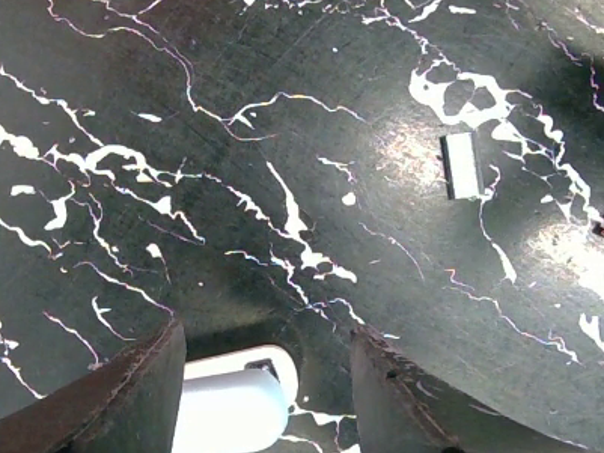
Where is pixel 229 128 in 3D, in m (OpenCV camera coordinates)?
(-0.032, -0.043, 0.260)

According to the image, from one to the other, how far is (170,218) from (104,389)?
0.571 feet

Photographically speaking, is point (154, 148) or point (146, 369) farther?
point (154, 148)

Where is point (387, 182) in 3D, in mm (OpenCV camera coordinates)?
(37, -19, 258)

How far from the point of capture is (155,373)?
0.112 m

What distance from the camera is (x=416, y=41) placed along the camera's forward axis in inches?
10.04

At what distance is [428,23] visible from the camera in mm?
254

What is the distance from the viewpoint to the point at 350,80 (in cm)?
25.7

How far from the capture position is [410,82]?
256mm

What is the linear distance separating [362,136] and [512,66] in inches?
2.69

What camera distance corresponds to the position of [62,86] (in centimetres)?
26.3

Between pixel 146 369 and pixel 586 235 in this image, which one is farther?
pixel 586 235

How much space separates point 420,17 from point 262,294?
5.38 inches

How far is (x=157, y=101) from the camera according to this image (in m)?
0.261

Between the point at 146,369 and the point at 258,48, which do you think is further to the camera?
the point at 258,48

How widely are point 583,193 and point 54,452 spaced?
244 mm

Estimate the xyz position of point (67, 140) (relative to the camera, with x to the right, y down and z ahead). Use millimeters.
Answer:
(-107, -39, 264)

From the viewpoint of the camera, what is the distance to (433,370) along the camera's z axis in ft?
0.856

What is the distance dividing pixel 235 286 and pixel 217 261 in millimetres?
14

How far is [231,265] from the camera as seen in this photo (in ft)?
0.862

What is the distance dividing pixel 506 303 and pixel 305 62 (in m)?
0.136
